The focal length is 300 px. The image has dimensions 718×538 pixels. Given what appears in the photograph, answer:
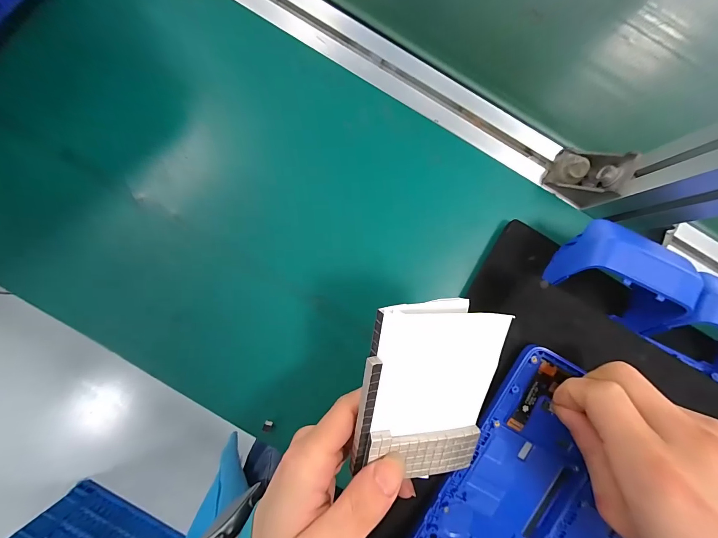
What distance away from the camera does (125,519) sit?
978mm

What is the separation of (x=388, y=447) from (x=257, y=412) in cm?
11.8

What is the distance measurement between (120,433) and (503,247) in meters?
1.960

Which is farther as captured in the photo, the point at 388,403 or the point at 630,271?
the point at 630,271

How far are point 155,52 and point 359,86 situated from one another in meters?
0.182

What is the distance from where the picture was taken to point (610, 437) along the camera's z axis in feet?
0.520

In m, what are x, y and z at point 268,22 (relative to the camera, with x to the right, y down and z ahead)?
(-0.077, -0.209, 0.258)

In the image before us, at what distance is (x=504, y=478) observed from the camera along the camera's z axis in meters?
0.213

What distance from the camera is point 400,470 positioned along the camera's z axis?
0.172 metres

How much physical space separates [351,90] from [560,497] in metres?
0.347

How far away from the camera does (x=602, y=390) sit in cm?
16.9

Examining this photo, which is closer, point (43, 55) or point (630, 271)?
point (630, 271)

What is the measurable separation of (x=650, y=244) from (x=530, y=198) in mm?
86

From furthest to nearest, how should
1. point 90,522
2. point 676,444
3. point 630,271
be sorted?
point 90,522 > point 630,271 > point 676,444

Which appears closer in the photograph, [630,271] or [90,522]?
[630,271]

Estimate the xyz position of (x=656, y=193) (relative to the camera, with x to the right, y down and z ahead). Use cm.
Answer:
(19.9, -5.0, 20.3)

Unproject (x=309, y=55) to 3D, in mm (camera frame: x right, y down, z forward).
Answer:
(-41, -182, 259)

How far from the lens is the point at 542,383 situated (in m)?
0.209

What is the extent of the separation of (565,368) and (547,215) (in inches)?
4.92

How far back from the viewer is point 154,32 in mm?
264

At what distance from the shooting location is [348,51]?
26.0cm

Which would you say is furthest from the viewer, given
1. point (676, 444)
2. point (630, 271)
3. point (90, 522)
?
point (90, 522)

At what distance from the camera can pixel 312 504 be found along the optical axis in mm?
162
